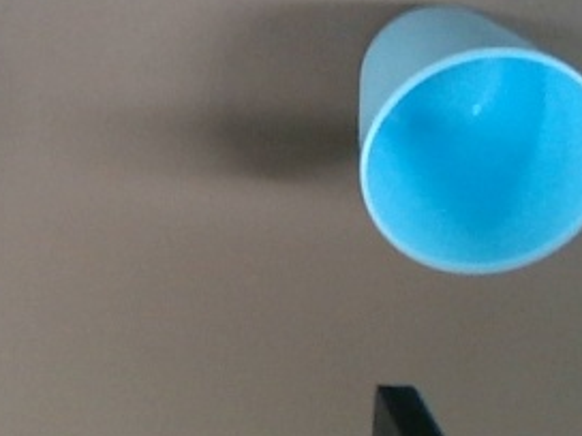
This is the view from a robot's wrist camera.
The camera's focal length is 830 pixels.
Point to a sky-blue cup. (486, 142)
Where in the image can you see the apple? There isn't an apple in this view.
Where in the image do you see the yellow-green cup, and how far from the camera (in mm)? I can't find the yellow-green cup in this picture.
